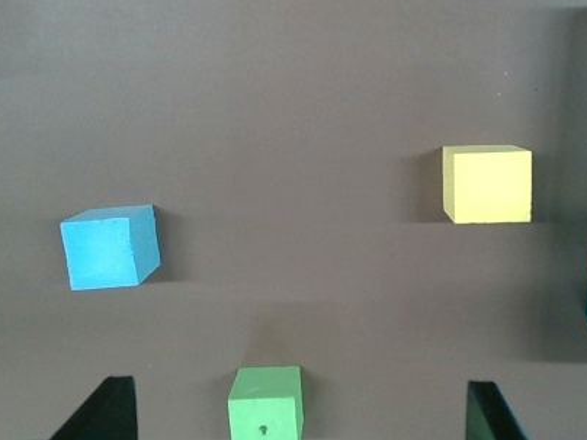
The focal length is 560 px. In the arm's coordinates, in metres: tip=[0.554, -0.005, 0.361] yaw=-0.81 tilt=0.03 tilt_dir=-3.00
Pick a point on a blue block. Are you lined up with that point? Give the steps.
Blue block: pixel (109, 243)
Going straight down, the gripper lands at: (335, 196)
Gap right in the picture ≈ -0.192 m
Gap up in the picture ≈ -0.029 m
Picture right, in the arm's axes = (cos(yaw), sin(yaw)) = (cos(-0.81), sin(-0.81)) = (0.689, -0.724)
Picture up, in the arm's axes = (-sin(yaw), cos(yaw)) = (0.724, 0.689)
Move = gap right * picture right + gap up * picture up = -0.192 * (0.689, -0.724) + (-0.029) * (0.724, 0.689) = (-0.153, 0.119) m
New position = tip + move = (0.554, -0.005) + (-0.153, 0.119) = (0.401, 0.114) m
Length of the move = sqrt((-0.153)^2 + 0.119^2) = 0.194 m
Lined up (within 0.02 m)? 0.194 >= 0.02, so no
